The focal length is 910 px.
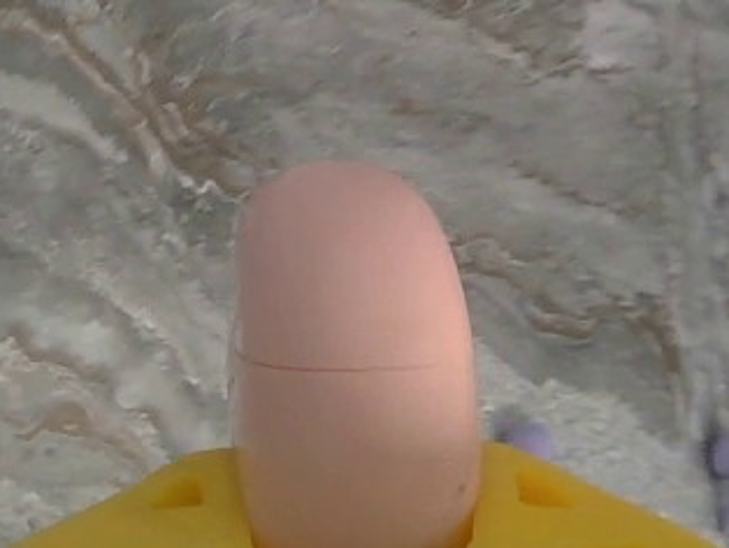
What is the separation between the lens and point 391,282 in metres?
0.077

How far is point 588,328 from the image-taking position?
1.010ft

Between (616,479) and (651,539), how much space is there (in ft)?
0.764

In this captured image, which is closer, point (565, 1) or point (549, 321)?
point (549, 321)

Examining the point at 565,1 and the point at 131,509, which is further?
the point at 565,1

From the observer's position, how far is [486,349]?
280 mm

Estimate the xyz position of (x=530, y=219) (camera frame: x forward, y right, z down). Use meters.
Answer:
(0.305, 0.055, -0.018)

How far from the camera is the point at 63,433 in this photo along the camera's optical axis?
8.00 inches

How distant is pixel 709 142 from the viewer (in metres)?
0.379

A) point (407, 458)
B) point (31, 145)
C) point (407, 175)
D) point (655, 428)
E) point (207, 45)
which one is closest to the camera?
point (407, 458)

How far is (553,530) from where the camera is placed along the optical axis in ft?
0.255

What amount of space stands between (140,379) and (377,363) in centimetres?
15.2

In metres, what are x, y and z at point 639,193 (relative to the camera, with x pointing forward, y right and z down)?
(0.342, 0.102, -0.030)

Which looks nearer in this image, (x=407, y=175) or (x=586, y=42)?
(x=407, y=175)

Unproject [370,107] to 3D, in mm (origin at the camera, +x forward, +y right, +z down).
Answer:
(277, 2, -51)

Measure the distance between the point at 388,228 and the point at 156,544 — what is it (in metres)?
0.032

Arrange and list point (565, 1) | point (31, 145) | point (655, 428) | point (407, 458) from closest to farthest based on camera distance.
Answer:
point (407, 458), point (31, 145), point (655, 428), point (565, 1)

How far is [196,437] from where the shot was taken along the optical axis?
0.725 feet

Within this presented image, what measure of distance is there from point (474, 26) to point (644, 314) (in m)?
0.117

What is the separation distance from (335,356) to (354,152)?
0.199m

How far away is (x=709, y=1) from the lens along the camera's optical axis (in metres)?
0.410

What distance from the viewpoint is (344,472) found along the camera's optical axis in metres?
0.075
